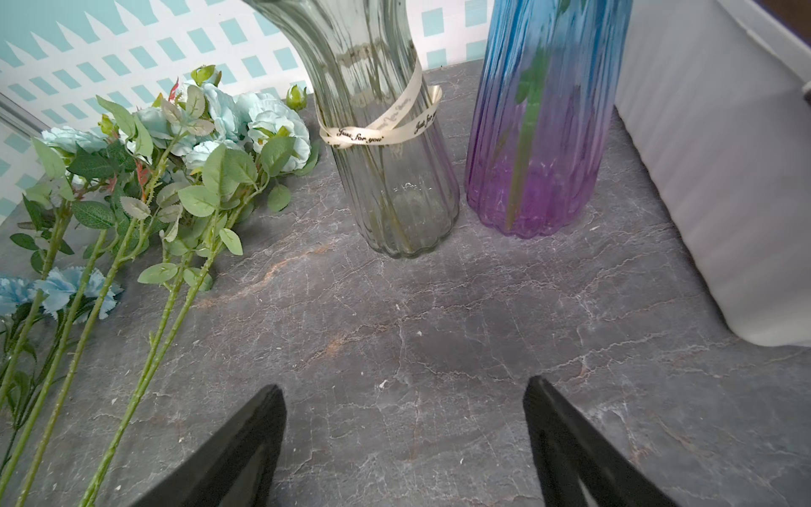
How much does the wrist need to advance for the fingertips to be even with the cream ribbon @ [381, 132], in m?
0.119

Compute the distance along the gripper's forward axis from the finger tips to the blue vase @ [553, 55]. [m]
0.117

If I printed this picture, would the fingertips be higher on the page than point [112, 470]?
yes

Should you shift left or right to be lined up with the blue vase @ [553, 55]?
right

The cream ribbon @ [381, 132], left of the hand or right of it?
left

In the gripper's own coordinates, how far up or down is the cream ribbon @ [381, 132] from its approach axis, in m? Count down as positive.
-0.068

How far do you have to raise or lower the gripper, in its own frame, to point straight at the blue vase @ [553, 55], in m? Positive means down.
-0.105

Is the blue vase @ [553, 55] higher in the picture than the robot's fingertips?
yes

